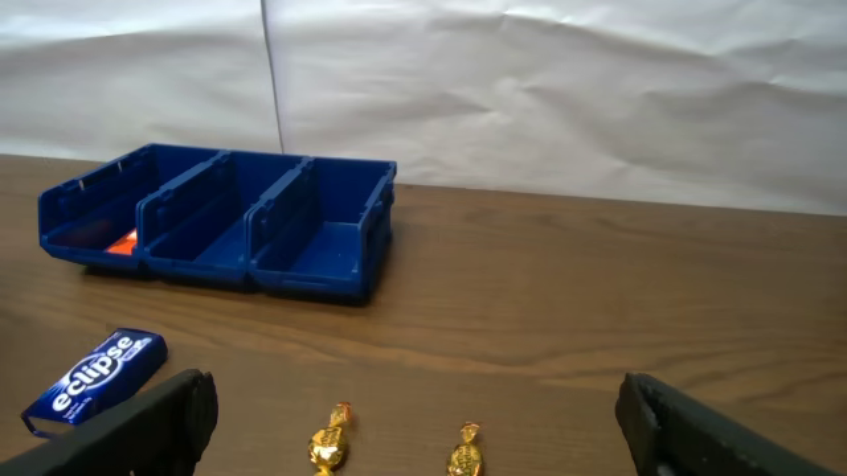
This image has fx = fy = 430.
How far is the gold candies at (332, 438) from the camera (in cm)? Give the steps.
Physical span ≈ 2.2 cm
Opposite edges: (312, 435), (348, 441)
Apparent span = √((348 - 312)² + (441 - 435)²) = 36 px
Depth = focal length · physical span / apparent span = 430 · 2.2 / 36 = 26.3 cm
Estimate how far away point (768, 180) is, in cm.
55.7
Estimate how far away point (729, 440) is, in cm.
6.7
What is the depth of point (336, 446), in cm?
25.8
